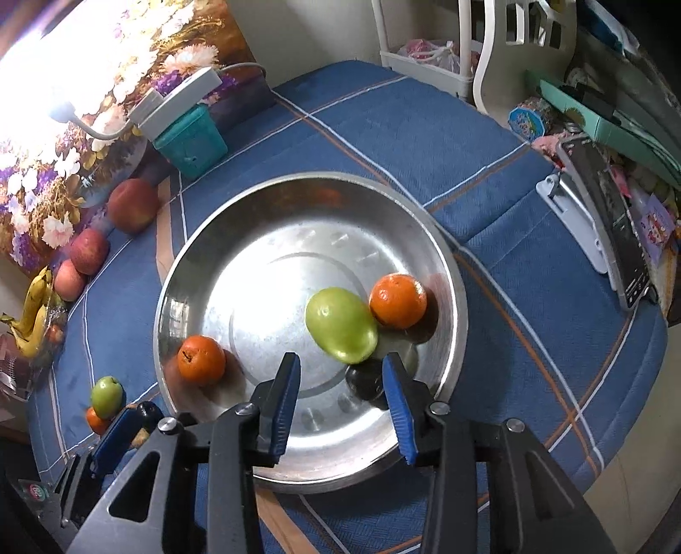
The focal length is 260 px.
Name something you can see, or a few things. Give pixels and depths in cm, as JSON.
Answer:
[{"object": "smooth green apple", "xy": [340, 324], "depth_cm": 14.5}, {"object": "small dark plum", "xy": [367, 383], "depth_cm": 15.1}, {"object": "shallow steel dish", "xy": [452, 273], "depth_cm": 14.6}]

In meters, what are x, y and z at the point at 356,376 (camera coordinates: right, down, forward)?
(0.011, 0.051, 0.154)

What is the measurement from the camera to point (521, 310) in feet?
0.519

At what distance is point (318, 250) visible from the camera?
209 millimetres

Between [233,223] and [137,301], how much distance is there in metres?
0.154

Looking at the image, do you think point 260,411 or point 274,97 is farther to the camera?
point 274,97

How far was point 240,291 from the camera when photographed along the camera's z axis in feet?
0.692

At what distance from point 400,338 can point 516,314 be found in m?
0.091

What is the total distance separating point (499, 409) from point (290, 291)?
0.581 ft

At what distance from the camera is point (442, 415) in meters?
0.068

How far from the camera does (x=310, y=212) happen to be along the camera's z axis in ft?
0.703

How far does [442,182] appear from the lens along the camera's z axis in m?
0.211

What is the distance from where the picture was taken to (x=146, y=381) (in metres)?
0.197

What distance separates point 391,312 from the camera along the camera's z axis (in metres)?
0.152

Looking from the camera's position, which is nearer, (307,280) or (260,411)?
(260,411)

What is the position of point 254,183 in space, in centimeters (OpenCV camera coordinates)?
(-9.1, -11.7, 25.3)

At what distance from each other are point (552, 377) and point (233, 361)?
24.4 cm

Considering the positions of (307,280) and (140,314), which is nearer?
(307,280)
